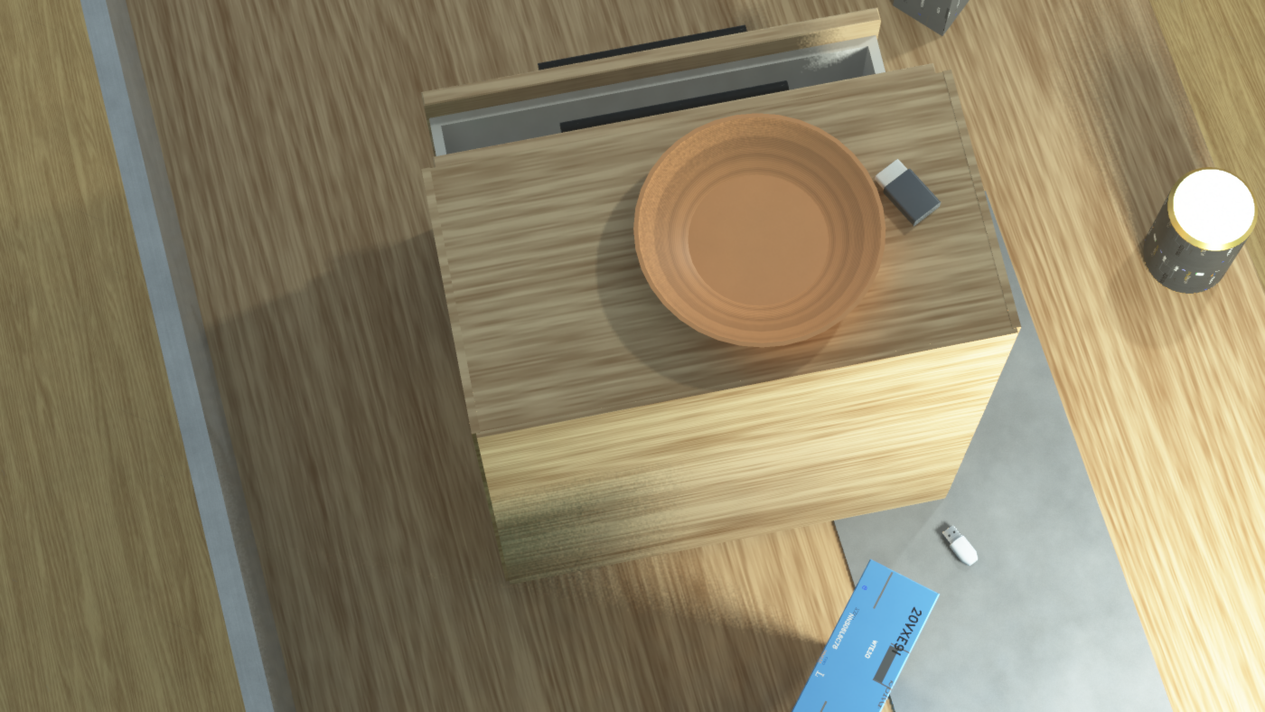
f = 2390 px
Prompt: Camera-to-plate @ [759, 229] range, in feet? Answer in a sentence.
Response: The camera is separated from the plate @ [759, 229] by 5.3 ft.

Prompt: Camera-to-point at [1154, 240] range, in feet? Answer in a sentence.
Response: The camera is separated from the point at [1154, 240] by 6.6 ft.

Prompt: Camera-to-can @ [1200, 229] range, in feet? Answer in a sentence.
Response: The camera is separated from the can @ [1200, 229] by 6.4 ft.

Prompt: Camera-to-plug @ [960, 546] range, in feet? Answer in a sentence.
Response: The camera is separated from the plug @ [960, 546] by 6.5 ft.

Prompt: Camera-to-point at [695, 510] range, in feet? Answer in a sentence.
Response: The camera is separated from the point at [695, 510] by 6.1 ft.

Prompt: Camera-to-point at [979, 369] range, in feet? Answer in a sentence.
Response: The camera is separated from the point at [979, 369] by 5.5 ft.

